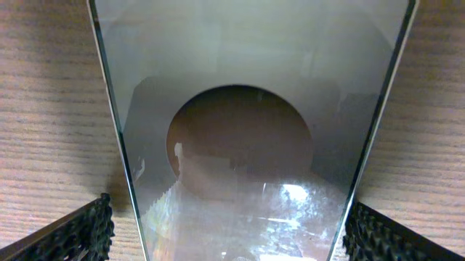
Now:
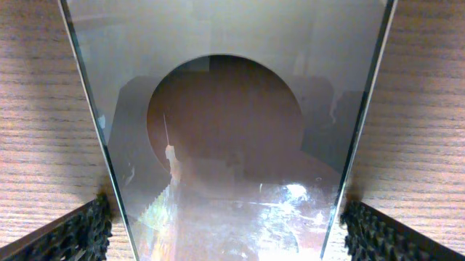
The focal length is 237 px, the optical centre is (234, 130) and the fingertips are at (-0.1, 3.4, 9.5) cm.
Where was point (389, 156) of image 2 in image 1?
[388, 163]
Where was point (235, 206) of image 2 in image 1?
[244, 220]
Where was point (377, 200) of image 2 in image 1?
[375, 201]
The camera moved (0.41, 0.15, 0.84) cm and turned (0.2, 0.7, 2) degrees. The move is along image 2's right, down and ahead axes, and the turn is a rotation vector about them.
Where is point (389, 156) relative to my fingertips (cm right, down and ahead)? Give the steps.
In image 1: (388, 163)
Lens distortion: small
With the camera's turn undone = (388, 163) rotated by (-0.2, -0.7, -2) degrees = (385, 158)
Shift in x = 385 - 389 = -4 px, too small to triangulate
Depth ≈ 8.5 cm
Right of the camera = (x - centre x) · depth / focal length = (389 - 234) · 8.5 / 237 = 5.6 cm
Down from the camera = (y - centre y) · depth / focal length = (156 - 130) · 8.5 / 237 = 0.9 cm
Offset = (right, down, depth) - fingertips = (5.6, 0.9, 8.5) - (-0.1, 3.4, 9.5) = (5.7, -2.5, -1.0) cm
Between the fingers? no
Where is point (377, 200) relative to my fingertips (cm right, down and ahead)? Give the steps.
In image 1: (375, 201)
Lens distortion: small
With the camera's turn undone = (375, 201) rotated by (-0.2, -0.7, -2) degrees = (374, 197)
Shift in x = 374 - 377 = -3 px, too small to triangulate
Depth ≈ 9.4 cm
Right of the camera = (x - centre x) · depth / focal length = (377 - 234) · 9.4 / 237 = 5.7 cm
Down from the camera = (y - centre y) · depth / focal length = (200 - 130) · 9.4 / 237 = 2.8 cm
Offset = (right, down, depth) - fingertips = (5.7, 2.8, 9.4) - (-0.1, 3.4, 9.5) = (5.8, -0.6, -0.1) cm
Between the fingers? no
